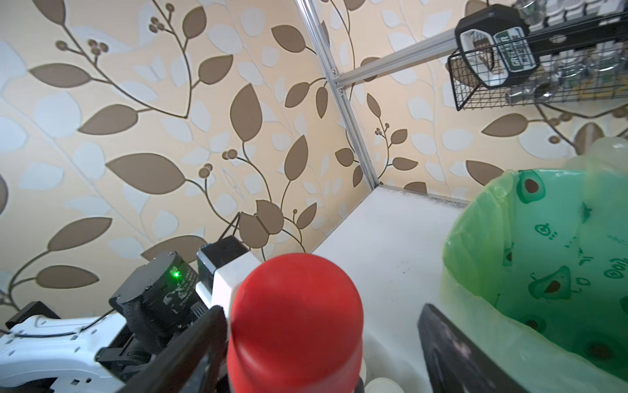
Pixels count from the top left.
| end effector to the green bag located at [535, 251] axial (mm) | 200 |
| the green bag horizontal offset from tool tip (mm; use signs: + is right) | +324 |
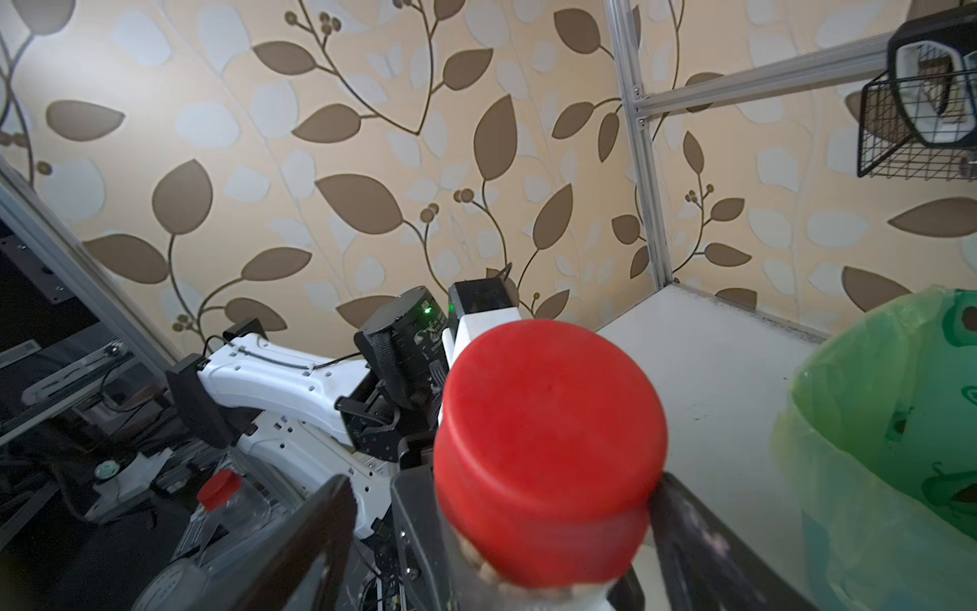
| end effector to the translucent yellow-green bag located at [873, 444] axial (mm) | 169 |
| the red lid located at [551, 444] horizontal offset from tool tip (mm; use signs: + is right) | +13 |
